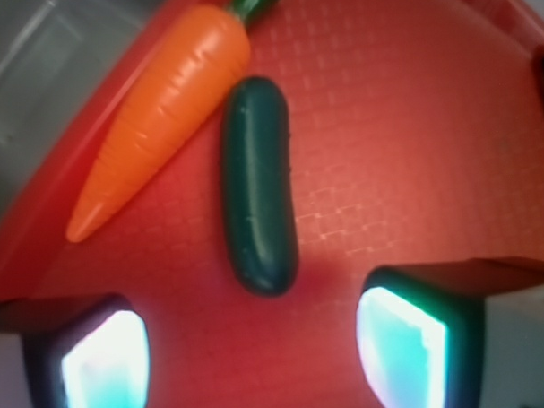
[request] what is distance of the pickle seen at <258, 187> to the camera
I need it in millimeters.
[reply] From the lens, the pickle seen at <258, 187> is about 92 mm away.
[request] How much is the distance from the spot at pixel <183, 268> to the pickle seen at <258, 187> (millimeters)?
[reply] The pickle seen at <258, 187> lies at a distance from the spot at pixel <183, 268> of about 43 mm.
[request] please estimate depth for the spot at pixel <343, 11>
I need it in millimeters.
[reply] The spot at pixel <343, 11> lies at roughly 125 mm from the camera.
